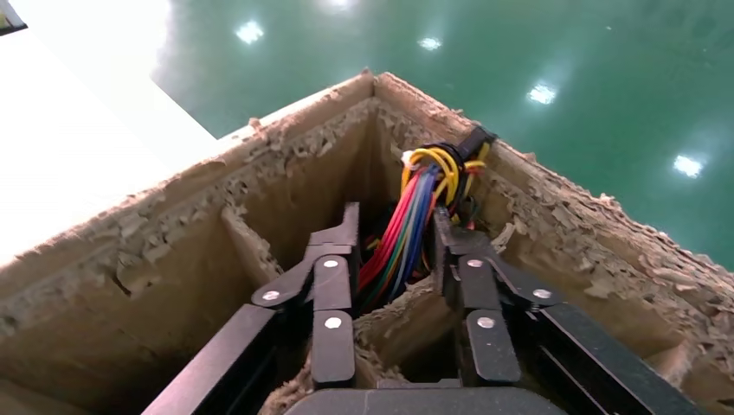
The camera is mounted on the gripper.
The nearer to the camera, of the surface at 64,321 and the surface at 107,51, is the surface at 64,321.
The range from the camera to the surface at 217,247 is 17.4 centimetres.
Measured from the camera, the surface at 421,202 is 15.1 centimetres away.
